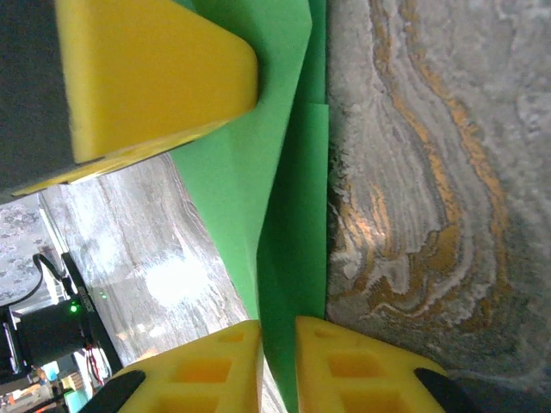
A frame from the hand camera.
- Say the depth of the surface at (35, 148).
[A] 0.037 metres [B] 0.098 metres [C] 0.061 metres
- [C] 0.061 metres
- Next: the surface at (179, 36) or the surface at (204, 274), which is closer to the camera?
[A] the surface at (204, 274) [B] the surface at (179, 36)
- [B] the surface at (179, 36)
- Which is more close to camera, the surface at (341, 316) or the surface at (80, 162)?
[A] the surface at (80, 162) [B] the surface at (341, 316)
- [A] the surface at (80, 162)
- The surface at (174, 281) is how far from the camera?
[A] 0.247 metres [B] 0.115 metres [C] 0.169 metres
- [C] 0.169 metres
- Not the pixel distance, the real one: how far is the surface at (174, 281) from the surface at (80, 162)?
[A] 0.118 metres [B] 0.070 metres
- [A] 0.118 metres
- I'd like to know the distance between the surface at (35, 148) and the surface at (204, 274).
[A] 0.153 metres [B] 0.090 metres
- [B] 0.090 metres
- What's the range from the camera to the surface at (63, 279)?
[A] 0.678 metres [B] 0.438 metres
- [B] 0.438 metres
